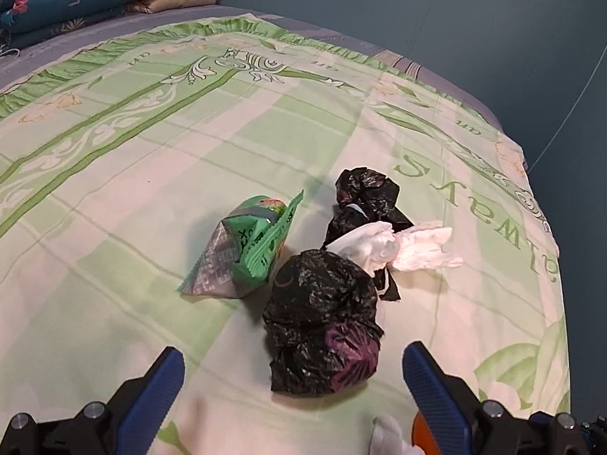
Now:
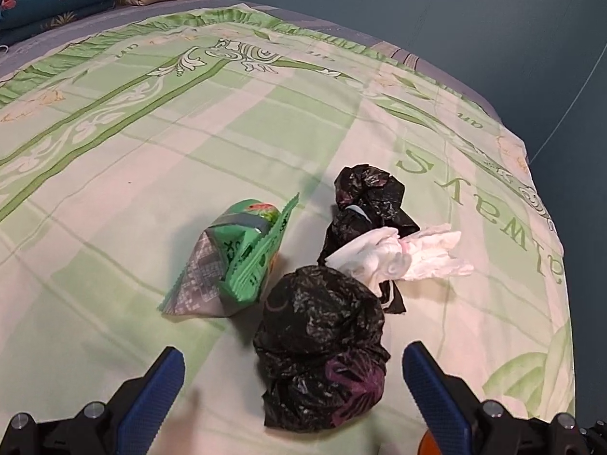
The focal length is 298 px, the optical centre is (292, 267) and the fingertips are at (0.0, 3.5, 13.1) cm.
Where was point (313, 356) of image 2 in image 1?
[315, 325]
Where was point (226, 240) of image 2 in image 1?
[240, 228]
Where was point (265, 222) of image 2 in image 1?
[274, 214]
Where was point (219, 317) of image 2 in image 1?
[232, 298]
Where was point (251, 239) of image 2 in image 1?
[262, 227]
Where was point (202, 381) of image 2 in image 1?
[215, 353]
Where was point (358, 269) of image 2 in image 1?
[354, 253]
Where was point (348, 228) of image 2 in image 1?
[347, 223]
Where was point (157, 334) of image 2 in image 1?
[176, 312]
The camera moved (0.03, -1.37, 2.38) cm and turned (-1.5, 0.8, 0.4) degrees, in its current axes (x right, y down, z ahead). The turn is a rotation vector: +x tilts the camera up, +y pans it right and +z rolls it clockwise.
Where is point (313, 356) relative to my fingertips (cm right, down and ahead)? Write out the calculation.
Same point in image 1: (315, 325)
Lens distortion: small
With the camera's turn undone = (315, 325) rotated by (1.5, -0.8, -0.4) degrees = (311, 317)
Shift in y = 317 − 356 = -39 px
Pixels from centre = 317 − 267 = 50 px
Depth = (focal length × move down − pixels from centre × move ahead) ÷ shift = (298 × (-1.37) − 50 × 2.38) ÷ (-39) = (-408.26 − 119) ÷ (-39) = -527.26 ÷ (-39) = 13.5 cm
Right of the camera ≈ 1.0 cm
Down from the camera ≈ 4.2 cm
Offset = (right, down, depth) − fingertips = (1.0, 4.2, 13.5) − (0.0, 3.5, 13.1) = (1.0, 0.7, 0.4) cm
Would closing now pinch that exact spot? yes
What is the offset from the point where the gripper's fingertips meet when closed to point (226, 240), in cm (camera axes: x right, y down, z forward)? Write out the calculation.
Same point in image 1: (240, 228)
Lens distortion: small
With the camera's turn undone = (240, 228) rotated by (1.5, -0.8, -0.4) degrees = (235, 220)
Shift in y = 220 − 240 = -20 px
Pixels from centre = 220 − 267 = -47 px
Depth = (focal length × move down − pixels from centre × move ahead) ÷ shift = (298 × (-1.37) − (-47) × 2.38) ÷ (-20) = (-408.26 − (-111.86)) ÷ (-20) = -296.4 ÷ (-20) = 14.8 cm
Right of the camera = (x − centre x) × depth ÷ focal length = (226 − 292) × 14.8 ÷ 298 = -3.3 cm
Down from the camera = (y − centre y) × depth ÷ focal length = (240 − 267) × 14.8 ÷ 298 = -1.3 cm
Offset = (right, down, depth) − fingertips = (-3.3, -1.3, 14.8) − (0.0, 3.5, 13.1) = (-3.3, -4.8, 1.7) cm
Would closing now pinch that exact spot? no
